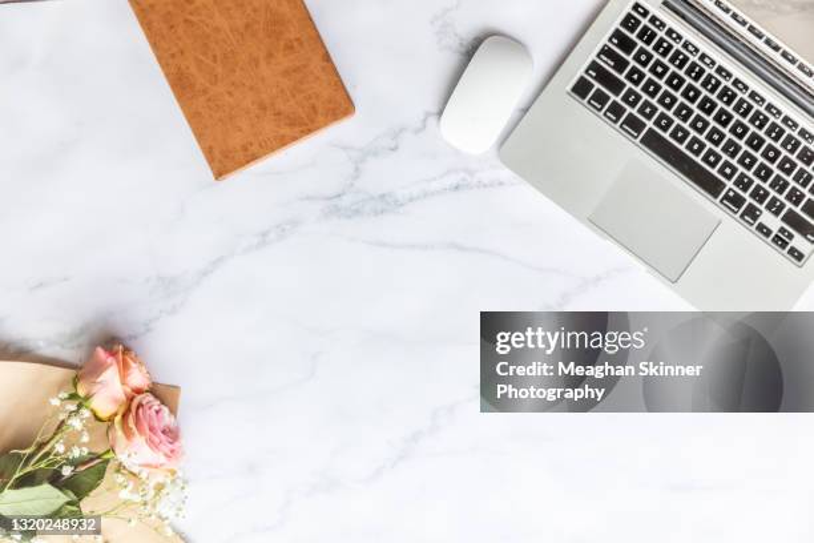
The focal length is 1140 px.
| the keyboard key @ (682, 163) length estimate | 0.088 m |
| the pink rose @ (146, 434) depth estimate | 1.015 m |
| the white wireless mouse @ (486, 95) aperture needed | 0.056 m |
